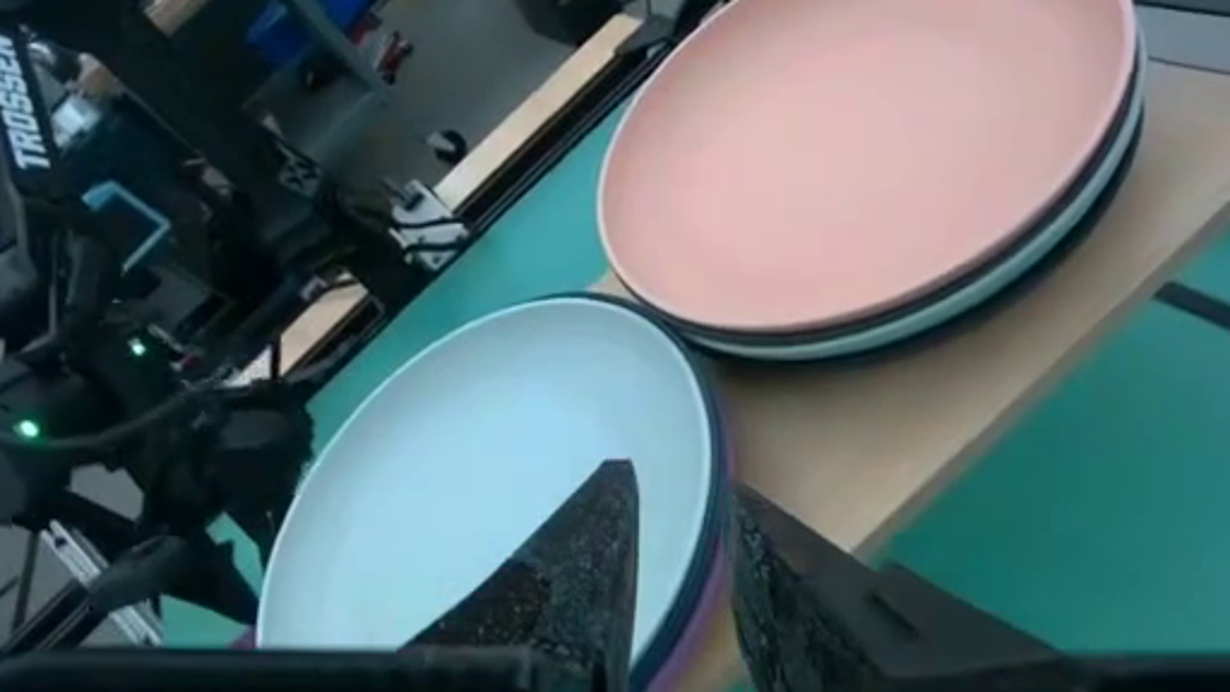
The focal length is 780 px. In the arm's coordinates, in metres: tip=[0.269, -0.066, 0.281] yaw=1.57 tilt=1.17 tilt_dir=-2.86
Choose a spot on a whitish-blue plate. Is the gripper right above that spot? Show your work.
Whitish-blue plate: pixel (481, 508)
Where the gripper would land: below the picture
Gap right in the picture: about -0.138 m
Gap up in the picture: about 0.096 m
Picture right, in the arm's axes = (cos(yaw), sin(yaw)) = (cos(1.57), sin(1.57)) = (0.001, 1.000)
Picture up, in the arm's axes = (-sin(yaw), cos(yaw)) = (-1.000, 0.001)
Move = gap right * picture right + gap up * picture up = -0.138 * (0.001, 1.000) + 0.096 * (-1.000, 0.001) = (-0.096, -0.138) m
Target = tip + move = (0.269, -0.066) + (-0.096, -0.138) = (0.173, -0.204) m
Distance to move = sqrt((-0.096)^2 + (-0.138)^2) = 0.168 m
Lined up (within 0.02 m)? 0.168 >= 0.02, so no
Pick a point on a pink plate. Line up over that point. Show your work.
Pink plate: pixel (878, 123)
Where the gripper would land: below the picture
Gap right in the picture: about 0.045 m
Gap up in the picture: about 0.197 m
Picture right, in the arm's axes = (cos(yaw), sin(yaw)) = (cos(1.57), sin(1.57)) = (0.001, 1.000)
Picture up, in the arm's axes = (-sin(yaw), cos(yaw)) = (-1.000, 0.001)
Move = gap right * picture right + gap up * picture up = 0.045 * (0.001, 1.000) + 0.197 * (-1.000, 0.001) = (-0.197, 0.045) m
Target = tip + move = (0.269, -0.066) + (-0.197, 0.045) = (0.072, -0.021) m
Distance to move = sqrt((-0.197)^2 + 0.045^2) = 0.202 m
Already lined up (within 0.02 m)? 0.202 >= 0.02, so no
